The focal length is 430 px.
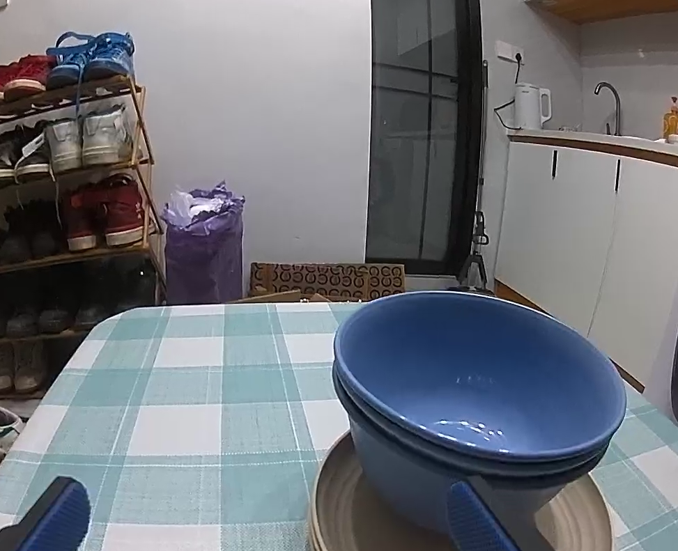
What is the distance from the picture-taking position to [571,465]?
0.151 metres

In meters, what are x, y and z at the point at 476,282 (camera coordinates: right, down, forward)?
(0.735, 0.016, 2.203)

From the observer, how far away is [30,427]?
0.292 meters

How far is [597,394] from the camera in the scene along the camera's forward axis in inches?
8.27

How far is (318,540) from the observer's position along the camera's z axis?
188 millimetres

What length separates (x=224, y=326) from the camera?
540mm

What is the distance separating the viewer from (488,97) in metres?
1.993

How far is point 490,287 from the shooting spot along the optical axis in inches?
89.35

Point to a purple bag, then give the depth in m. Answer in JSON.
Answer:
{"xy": [202, 247], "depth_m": 0.946}

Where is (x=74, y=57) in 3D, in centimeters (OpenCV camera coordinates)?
(-63.4, -60.7, 85.2)

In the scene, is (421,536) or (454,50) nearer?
(421,536)

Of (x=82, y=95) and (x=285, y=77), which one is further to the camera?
(x=285, y=77)

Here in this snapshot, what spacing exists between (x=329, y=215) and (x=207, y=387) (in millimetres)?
999

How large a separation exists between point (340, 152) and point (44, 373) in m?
1.142

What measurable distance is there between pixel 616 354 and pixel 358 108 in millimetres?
1267

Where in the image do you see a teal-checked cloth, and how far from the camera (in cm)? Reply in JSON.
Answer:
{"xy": [202, 421], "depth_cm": 34.0}

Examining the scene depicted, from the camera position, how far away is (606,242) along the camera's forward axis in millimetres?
1449

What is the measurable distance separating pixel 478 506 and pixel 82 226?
108.6 cm

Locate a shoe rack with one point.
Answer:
(35,191)

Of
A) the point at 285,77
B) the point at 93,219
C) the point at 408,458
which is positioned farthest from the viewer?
the point at 285,77
